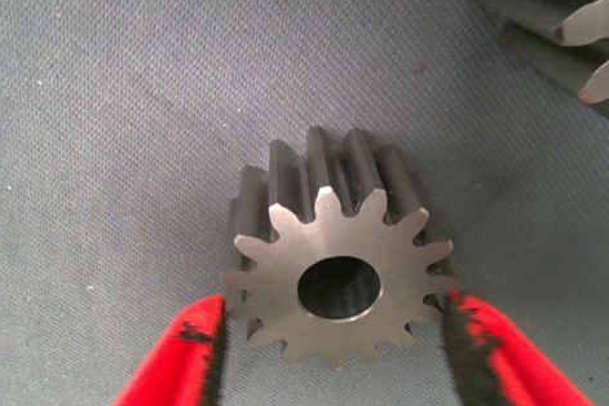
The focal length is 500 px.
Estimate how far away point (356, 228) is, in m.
0.080
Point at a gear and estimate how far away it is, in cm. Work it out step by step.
Location: (327, 277)
Opposite edges: (335, 365), (343, 144)
Apparent size = sqrt((343 - 335)**2 + (365 - 144)**2) = 221 px
Actual size ~ 4.2 cm
Distance from the camera = focal length * actual size / apparent size = 500 * 4.2 / 221 = 9.5 cm
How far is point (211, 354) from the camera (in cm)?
7.8
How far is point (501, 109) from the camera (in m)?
0.099
